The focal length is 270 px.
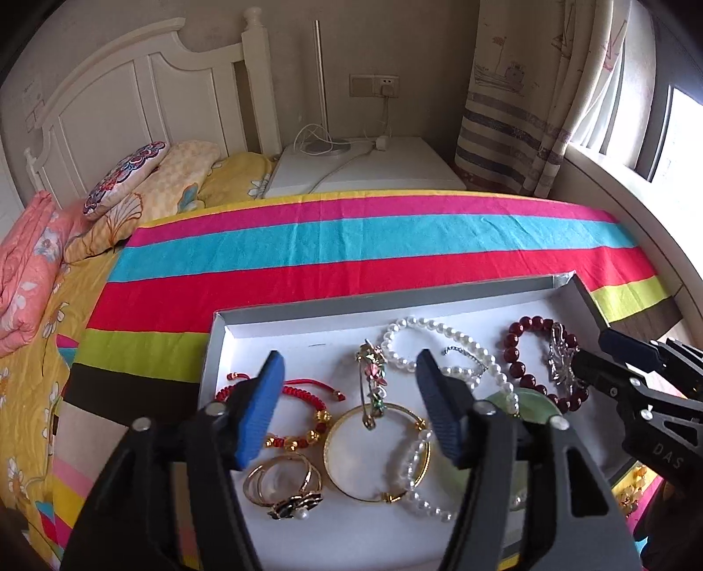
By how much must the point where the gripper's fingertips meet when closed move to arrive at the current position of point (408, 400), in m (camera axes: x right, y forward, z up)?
(0.035, 0.021, -0.032)

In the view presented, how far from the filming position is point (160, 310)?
20.6 centimetres

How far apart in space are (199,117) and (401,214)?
0.911 m

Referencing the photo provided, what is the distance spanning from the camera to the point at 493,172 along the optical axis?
2.081 ft

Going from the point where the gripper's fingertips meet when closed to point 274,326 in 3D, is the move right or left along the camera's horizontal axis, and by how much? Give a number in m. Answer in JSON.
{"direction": "left", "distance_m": 0.051}

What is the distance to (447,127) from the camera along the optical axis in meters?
0.863

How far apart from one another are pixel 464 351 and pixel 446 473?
83 mm

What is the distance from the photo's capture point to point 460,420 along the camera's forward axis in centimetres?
7.0

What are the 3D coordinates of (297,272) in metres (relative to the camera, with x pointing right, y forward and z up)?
(-0.046, 0.231, 0.014)

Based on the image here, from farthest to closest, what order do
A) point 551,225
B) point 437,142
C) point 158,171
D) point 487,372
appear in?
point 437,142
point 158,171
point 551,225
point 487,372

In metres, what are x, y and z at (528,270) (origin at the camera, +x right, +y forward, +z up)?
(0.177, 0.226, 0.018)

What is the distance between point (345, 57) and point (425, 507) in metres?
1.046

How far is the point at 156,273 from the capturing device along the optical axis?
239mm

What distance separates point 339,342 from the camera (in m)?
0.179

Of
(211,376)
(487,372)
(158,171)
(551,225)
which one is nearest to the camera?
(211,376)

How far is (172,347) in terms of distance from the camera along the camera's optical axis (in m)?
0.181

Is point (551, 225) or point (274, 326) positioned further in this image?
point (551, 225)

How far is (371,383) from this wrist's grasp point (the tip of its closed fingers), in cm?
3.0

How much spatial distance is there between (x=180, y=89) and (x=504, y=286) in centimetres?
109.4

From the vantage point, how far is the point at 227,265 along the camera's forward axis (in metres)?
0.241

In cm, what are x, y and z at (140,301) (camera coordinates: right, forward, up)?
(-21.2, 21.3, -1.3)

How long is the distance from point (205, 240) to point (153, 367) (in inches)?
6.15

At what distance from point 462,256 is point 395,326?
11.0cm

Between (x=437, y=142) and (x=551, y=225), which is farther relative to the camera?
(x=437, y=142)

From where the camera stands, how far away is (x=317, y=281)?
0.223m

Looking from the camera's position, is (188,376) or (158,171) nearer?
(188,376)

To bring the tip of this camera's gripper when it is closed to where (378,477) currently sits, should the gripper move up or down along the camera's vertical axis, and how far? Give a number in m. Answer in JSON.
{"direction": "down", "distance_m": 0.068}
